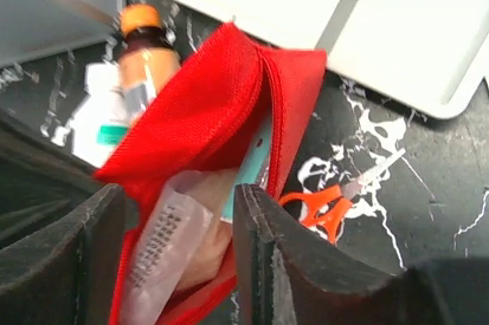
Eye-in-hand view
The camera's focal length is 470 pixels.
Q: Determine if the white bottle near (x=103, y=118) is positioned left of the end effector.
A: Yes.
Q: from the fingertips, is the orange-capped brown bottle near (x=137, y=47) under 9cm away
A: No.
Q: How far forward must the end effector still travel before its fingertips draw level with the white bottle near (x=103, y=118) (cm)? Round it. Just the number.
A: 14
